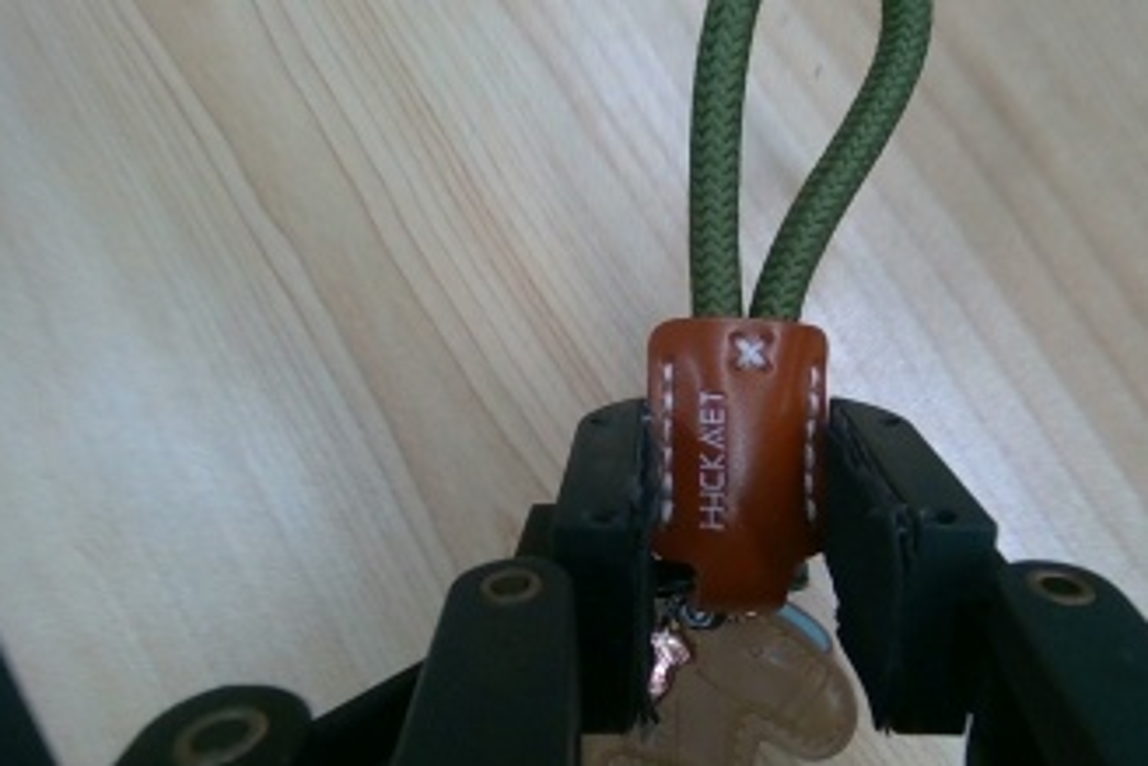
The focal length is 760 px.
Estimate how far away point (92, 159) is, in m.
0.16
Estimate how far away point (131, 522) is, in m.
0.15
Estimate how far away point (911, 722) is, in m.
0.07
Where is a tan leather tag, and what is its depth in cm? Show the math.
Position in the image: (733, 365)
Edge pixels: (736, 320), (736, 610)
Span in pixels = 610 - 320 = 290 px
Real span ≈ 3.2 cm
Distance from the camera = focal length · real span / span in pixels = 760 · 3.2 / 290 = 8.4 cm
